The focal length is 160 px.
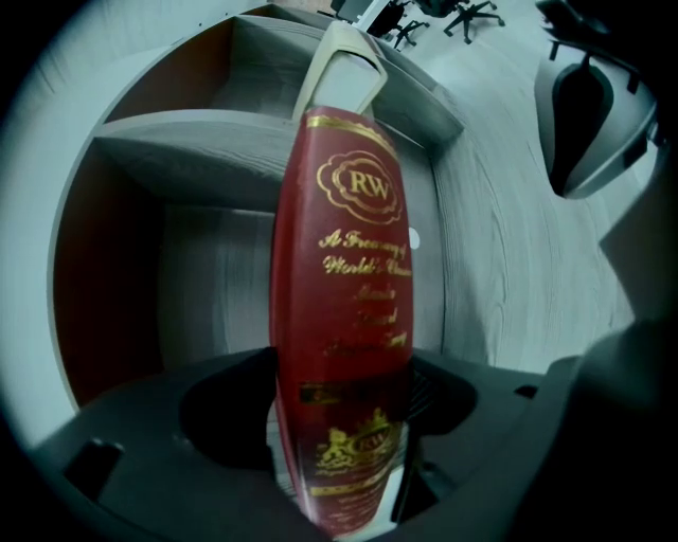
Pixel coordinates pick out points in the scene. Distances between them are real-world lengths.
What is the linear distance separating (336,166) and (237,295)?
0.18 meters

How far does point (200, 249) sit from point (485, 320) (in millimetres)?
509

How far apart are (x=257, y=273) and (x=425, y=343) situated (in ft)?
1.18

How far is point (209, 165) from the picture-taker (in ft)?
0.29

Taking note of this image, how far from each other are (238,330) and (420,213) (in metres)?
0.42

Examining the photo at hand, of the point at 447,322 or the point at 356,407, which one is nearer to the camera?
the point at 356,407

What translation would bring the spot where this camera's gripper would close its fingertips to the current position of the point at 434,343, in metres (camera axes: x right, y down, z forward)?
(0.223, 0.123, 0.226)

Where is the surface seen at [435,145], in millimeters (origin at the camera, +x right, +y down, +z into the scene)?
(276, -362, 348)

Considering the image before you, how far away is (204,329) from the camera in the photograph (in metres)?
0.15

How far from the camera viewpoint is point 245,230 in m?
0.18

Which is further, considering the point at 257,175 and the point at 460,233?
the point at 460,233

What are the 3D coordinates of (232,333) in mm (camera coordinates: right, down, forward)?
(-129, 76, 164)

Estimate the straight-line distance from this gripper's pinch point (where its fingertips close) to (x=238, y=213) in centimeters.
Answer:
20.0

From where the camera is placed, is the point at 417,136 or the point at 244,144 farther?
the point at 417,136

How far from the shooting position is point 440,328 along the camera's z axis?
0.35m

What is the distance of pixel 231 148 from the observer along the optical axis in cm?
9.0

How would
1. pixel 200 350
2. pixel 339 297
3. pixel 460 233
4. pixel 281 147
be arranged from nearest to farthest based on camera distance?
1. pixel 339 297
2. pixel 281 147
3. pixel 200 350
4. pixel 460 233

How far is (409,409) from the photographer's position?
0.284 ft

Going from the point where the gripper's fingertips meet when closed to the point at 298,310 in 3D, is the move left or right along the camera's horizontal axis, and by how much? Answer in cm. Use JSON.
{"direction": "left", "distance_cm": 2.7}

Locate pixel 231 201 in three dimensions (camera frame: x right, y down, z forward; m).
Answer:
(-0.126, -0.081, 0.156)

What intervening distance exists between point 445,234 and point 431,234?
45 mm

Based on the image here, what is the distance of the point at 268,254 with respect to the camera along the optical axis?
0.19 meters

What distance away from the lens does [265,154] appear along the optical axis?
10.3 cm

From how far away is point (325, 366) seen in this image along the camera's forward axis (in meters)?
0.07

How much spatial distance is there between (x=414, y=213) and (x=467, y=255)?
0.519 feet

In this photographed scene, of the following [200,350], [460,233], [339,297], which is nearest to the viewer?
[339,297]

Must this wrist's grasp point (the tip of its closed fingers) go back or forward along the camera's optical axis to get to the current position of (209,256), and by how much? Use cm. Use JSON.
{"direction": "forward", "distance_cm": 5.1}
